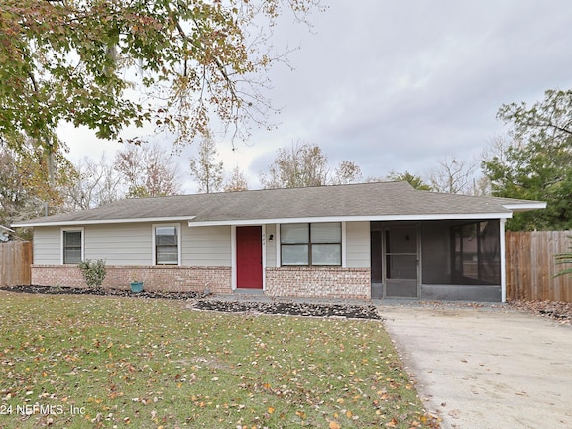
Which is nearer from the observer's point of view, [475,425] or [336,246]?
[475,425]

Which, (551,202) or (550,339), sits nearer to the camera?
(550,339)

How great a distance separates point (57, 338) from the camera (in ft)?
17.7

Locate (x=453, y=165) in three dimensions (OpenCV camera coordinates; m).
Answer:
(12.93, -3.74, 25.13)

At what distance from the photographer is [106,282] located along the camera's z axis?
464 inches

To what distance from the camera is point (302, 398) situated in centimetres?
328

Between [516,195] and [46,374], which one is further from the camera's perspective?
[516,195]

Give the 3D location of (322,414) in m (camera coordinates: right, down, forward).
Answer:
(0.33, 1.81, 2.98)

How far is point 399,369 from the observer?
400cm

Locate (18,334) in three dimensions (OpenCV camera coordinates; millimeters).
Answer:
(-4453, 1999, 5602)

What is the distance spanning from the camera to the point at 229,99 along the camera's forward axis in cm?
814

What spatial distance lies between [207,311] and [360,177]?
67.0ft

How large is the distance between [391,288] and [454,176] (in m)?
19.4

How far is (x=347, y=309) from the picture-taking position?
305 inches

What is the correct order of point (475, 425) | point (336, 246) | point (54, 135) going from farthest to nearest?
point (336, 246), point (54, 135), point (475, 425)

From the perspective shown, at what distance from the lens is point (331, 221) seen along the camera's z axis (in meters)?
8.99

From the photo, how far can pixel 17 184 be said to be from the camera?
24941 mm

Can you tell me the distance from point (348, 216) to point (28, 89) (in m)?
6.95

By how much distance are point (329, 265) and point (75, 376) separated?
6.80 meters

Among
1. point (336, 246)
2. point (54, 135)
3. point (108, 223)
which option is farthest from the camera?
point (108, 223)

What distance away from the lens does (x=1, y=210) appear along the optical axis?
997 inches

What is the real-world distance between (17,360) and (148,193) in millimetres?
22735

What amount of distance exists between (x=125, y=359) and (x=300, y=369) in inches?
93.1
